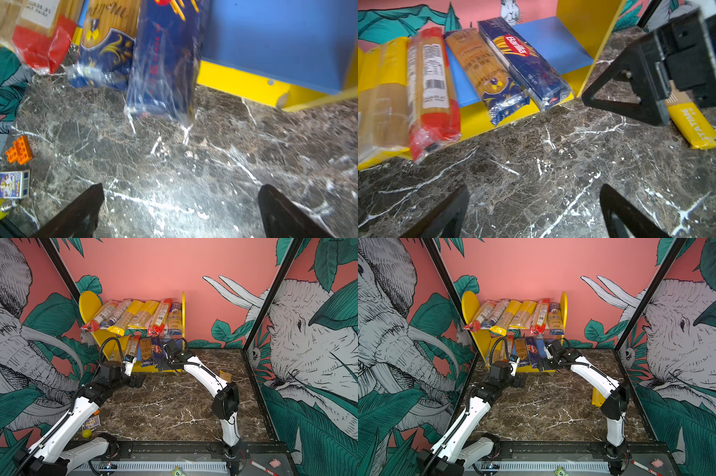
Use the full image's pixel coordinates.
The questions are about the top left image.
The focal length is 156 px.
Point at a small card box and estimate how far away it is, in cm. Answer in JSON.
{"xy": [11, 184], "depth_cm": 38.6}
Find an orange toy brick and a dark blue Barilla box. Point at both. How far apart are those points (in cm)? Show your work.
Orange toy brick: pixel (18, 149), depth ≈ 40.1 cm
Dark blue Barilla box: pixel (166, 44), depth ≈ 13.6 cm
Difference across the image ≈ 43.3 cm
Depth difference = 40.1 - 13.6 = 26.5 cm
Total distance = √(difference across the image² + depth difference²) = √(43.3² + 26.5²) = 50.8 cm
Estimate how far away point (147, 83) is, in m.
0.138
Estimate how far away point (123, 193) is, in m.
0.328
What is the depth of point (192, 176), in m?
0.296
